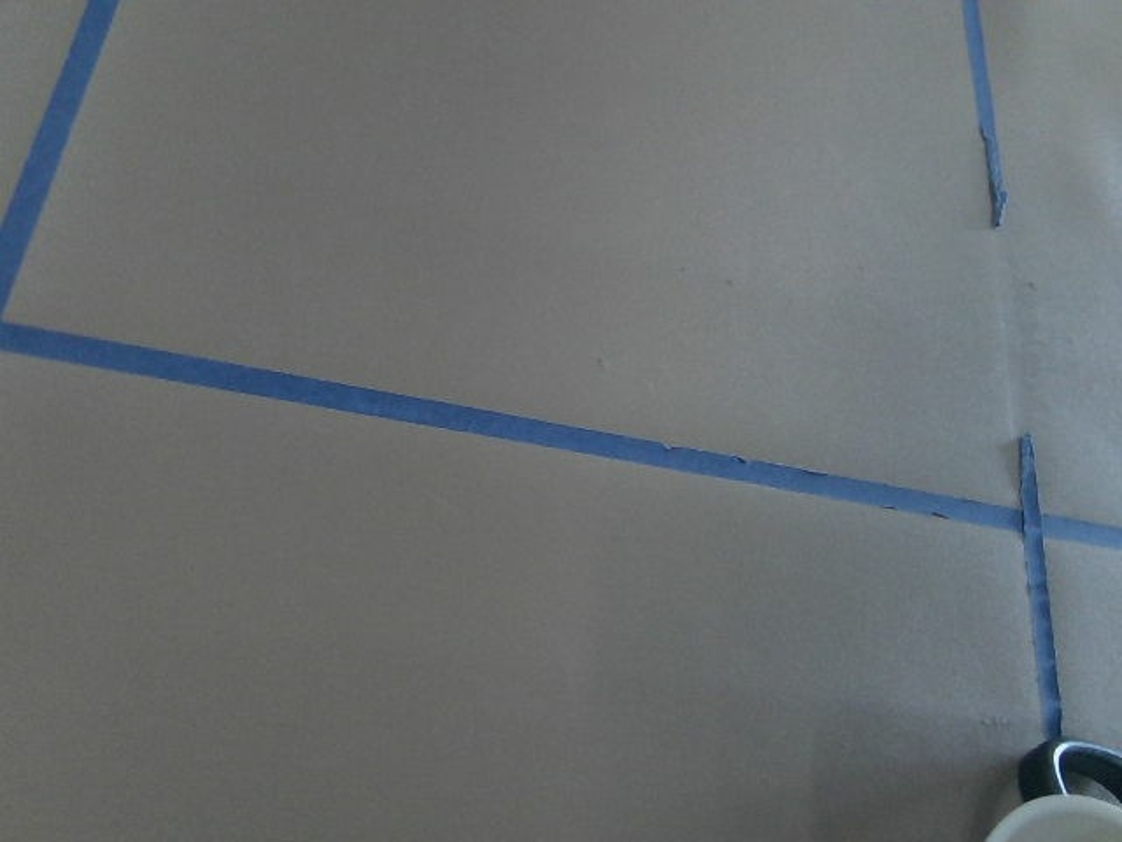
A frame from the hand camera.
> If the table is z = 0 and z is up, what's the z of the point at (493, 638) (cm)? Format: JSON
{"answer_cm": 0.0}
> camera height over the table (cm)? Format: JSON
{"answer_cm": 28.1}
